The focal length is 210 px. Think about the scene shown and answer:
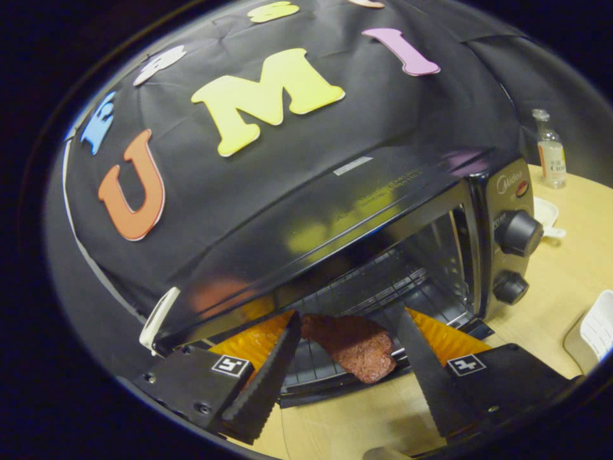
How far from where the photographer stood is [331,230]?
108mm

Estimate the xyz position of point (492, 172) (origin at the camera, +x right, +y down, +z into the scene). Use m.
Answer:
(0.091, -0.036, 0.068)

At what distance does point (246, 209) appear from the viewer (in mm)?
504

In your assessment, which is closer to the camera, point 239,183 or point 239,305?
point 239,305

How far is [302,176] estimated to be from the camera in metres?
0.490

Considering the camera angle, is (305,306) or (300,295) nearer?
(300,295)

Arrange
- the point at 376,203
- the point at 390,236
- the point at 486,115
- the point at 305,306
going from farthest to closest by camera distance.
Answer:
1. the point at 486,115
2. the point at 305,306
3. the point at 376,203
4. the point at 390,236

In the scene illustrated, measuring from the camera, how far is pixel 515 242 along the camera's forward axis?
7.4cm

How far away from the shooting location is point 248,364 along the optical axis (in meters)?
0.072

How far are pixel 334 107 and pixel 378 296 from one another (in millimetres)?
505

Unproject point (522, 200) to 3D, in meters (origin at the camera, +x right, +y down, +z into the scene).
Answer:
(0.137, -0.024, 0.075)

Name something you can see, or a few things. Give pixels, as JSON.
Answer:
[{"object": "black toaster oven", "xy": [352, 211]}, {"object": "wire rack", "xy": [377, 287]}, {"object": "wooden table", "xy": [576, 269]}, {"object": "white dish", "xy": [547, 213]}, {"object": "small clear bottle", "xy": [550, 153]}]

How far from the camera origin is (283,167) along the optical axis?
482mm

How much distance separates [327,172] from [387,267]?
326 millimetres

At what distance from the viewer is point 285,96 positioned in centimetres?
42.7

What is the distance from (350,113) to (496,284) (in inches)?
20.69

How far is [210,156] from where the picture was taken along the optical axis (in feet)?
1.515

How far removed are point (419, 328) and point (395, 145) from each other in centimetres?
52.8
